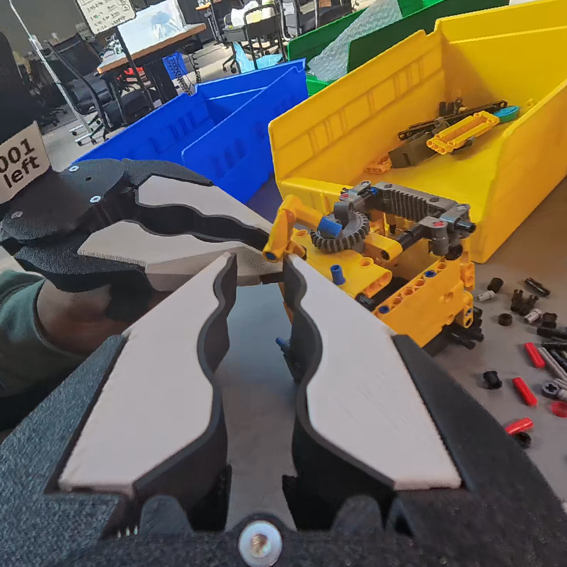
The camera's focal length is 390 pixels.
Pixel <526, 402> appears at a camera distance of 20.7 centimetres.
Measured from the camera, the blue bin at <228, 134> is 43.0 centimetres away.
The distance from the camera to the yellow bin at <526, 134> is 23.6 centimetres.
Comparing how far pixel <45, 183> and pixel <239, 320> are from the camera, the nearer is pixel <45, 183>.
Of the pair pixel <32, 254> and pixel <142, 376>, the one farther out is pixel <32, 254>.
